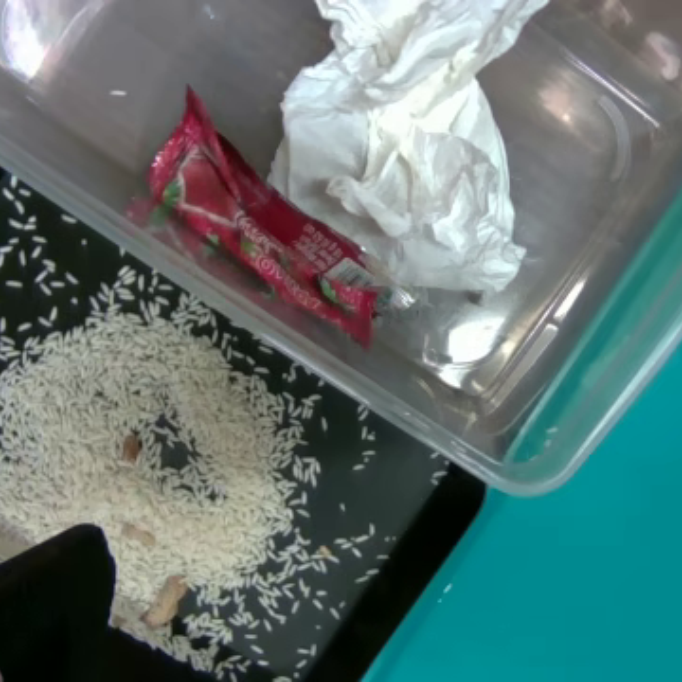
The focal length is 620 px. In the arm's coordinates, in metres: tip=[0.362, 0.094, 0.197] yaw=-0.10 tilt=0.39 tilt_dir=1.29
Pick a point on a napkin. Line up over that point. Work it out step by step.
Napkin: at (398, 143)
Going straight down, the gripper lands at: (383, 423)
Offset right in the image ≈ 0.008 m
Offset up in the image ≈ 0.105 m
Image right, in the arm's axes = (cos(yaw), sin(yaw)) = (cos(-0.10), sin(-0.10)) = (0.995, -0.100)
Image up, in the arm's axes = (-sin(yaw), cos(yaw)) = (0.100, 0.995)
Move = offset right × image right + offset up × image up = 0.008 × (0.995, -0.100) + 0.105 × (0.100, 0.995) = (0.018, 0.104) m
Goal = tip + move = (0.362, 0.094) + (0.018, 0.104) = (0.380, 0.198) m
Distance to move = √(0.018² + 0.104²) = 0.106 m
Lined up already (within 0.02 m)? 0.106 ≥ 0.02, so no
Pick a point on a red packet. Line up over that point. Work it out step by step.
Red packet: at (256, 218)
Going straight down, the gripper lands at: (383, 423)
Offset right in the image ≈ -0.051 m
Offset up in the image ≈ 0.073 m
Image right, in the arm's axes = (cos(yaw), sin(yaw)) = (cos(-0.10), sin(-0.10)) = (0.995, -0.100)
Image up, in the arm's axes = (-sin(yaw), cos(yaw)) = (0.100, 0.995)
Move = offset right × image right + offset up × image up = -0.051 × (0.995, -0.100) + 0.073 × (0.100, 0.995) = (-0.043, 0.078) m
Goal = tip + move = (0.362, 0.094) + (-0.043, 0.078) = (0.319, 0.172) m
Distance to move = √((-0.043)² + 0.078²) = 0.089 m
Lined up already (within 0.02 m)? 0.089 ≥ 0.02, so no
